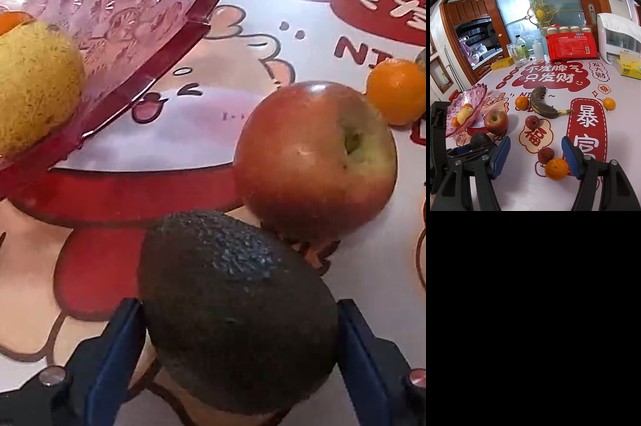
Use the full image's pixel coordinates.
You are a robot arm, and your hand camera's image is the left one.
the avocado located at (235, 311) aperture needed (centimeters): 5.7
